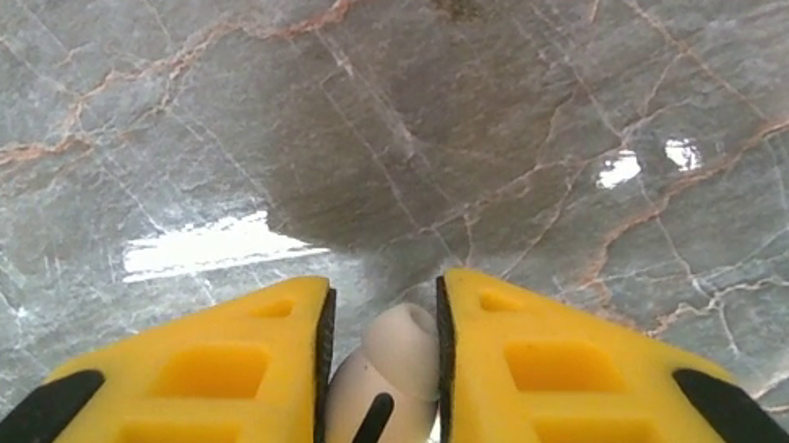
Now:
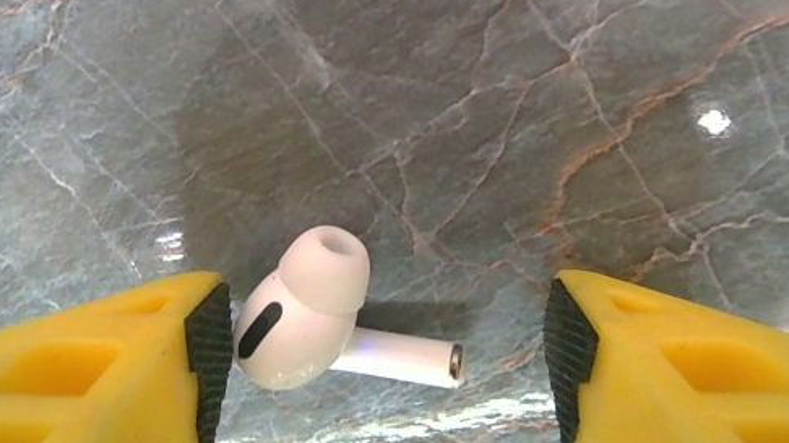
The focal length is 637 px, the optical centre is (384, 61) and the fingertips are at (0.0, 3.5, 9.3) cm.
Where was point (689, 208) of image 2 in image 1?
[710, 271]
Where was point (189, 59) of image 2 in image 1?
[290, 126]
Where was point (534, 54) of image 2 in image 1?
[592, 138]
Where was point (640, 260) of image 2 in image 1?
[666, 312]
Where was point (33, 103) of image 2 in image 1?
[141, 156]
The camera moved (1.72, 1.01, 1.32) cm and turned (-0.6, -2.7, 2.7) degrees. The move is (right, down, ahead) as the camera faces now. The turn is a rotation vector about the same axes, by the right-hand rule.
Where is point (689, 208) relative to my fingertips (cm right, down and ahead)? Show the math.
Same point in image 1: (710, 271)
Lens distortion: small
Corrected for the turn = (710, 271) rotated by (0.6, 2.7, -2.7) degrees = (757, 252)
Disparity in x = 757 - 689 = 68 px
Pixels from centre = 757 - 384 = 373 px
Depth = (focal length * move right - pixels from centre * move ahead) / disparity = (637 * 1.72 - 373 * 1.32) / 68 = (1095.64 - 492.36) / 68 = 603.28 / 68 = 8.9 cm
Right of the camera = (x - centre x) * depth / focal length = (689 - 384) * 8.9 / 637 = 4.3 cm
Down from the camera = (y - centre y) * depth / focal length = (208 - 61) * 8.9 / 637 = 2.1 cm
From the fingertips = (right, down, depth) - fingertips = (4.3, 2.1, 8.9) - (0.0, 3.5, 9.3) = (4.3, -1.4, -0.4) cm
Is that point where the fingertips would close? maybe
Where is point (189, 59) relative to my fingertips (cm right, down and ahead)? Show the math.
Same point in image 1: (290, 126)
Lens distortion: small
Corrected for the turn = (290, 126) rotated by (0.6, 2.7, -2.7) degrees = (324, 123)
Disparity in x = 324 - 189 = 135 px
Pixels from centre = 324 - 384 = -60 px
Depth = (focal length * move right - pixels from centre * move ahead) / disparity = (637 * 1.72 - (-60) * 1.32) / 135 = (1095.64 - (-79.2)) / 135 = 1174.84 / 135 = 8.7 cm
Right of the camera = (x - centre x) * depth / focal length = (189 - 384) * 8.7 / 637 = -2.7 cm
Down from the camera = (y - centre y) * depth / focal length = (59 - 61) * 8.7 / 637 = 0.0 cm
From the fingertips = (right, down, depth) - fingertips = (-2.7, 0.0, 8.7) - (0.0, 3.5, 9.3) = (-2.7, -3.5, -0.6) cm
Is that point where the fingertips would close? no
